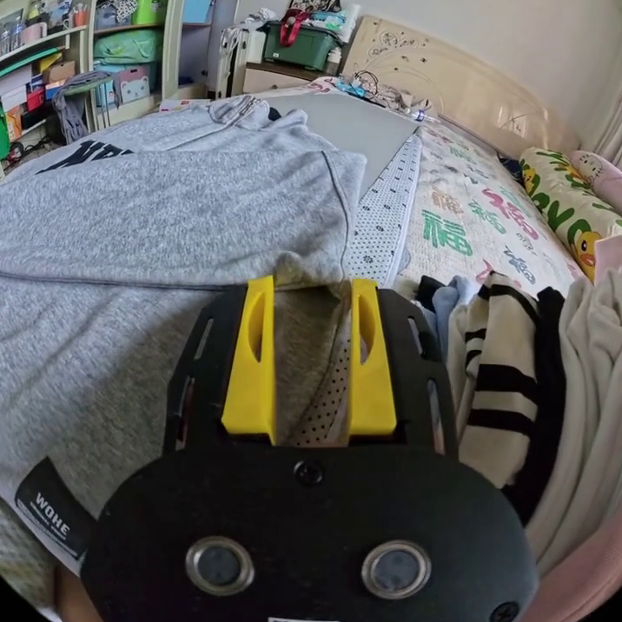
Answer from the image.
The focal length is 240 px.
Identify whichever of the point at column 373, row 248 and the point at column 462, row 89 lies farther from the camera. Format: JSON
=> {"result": "point at column 462, row 89"}
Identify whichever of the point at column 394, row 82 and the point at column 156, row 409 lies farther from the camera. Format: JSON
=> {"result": "point at column 394, row 82"}
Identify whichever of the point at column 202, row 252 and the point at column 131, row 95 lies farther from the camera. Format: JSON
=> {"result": "point at column 131, row 95"}
